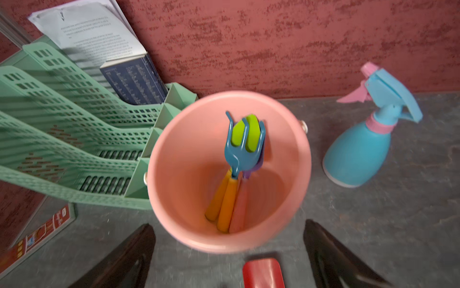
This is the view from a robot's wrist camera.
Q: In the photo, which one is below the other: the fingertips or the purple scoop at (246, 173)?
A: the fingertips
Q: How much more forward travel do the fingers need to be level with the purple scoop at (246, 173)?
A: 18.4 centimeters
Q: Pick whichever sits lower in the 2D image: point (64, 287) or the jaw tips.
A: point (64, 287)
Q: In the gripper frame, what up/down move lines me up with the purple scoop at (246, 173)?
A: 9.8 centimeters down
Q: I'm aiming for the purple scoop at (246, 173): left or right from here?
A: right
